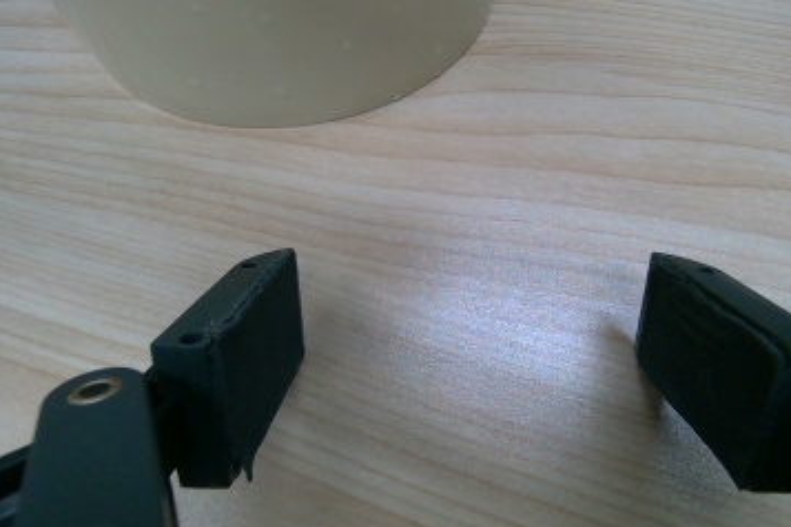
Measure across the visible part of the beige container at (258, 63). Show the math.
Real span: about 9.7 cm
Opposite edges: (103, 63), (453, 63)
Span in the image = 453 - 103 = 350 px
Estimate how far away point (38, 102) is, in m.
0.137
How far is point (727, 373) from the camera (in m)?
0.068
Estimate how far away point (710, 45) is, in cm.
15.0
